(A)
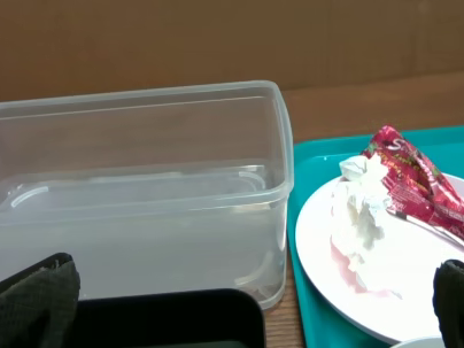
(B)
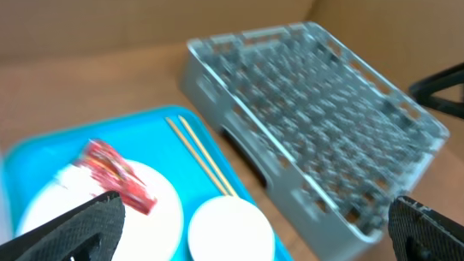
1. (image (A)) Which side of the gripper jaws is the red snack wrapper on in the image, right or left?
Right
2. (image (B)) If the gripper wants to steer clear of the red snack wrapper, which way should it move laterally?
Right
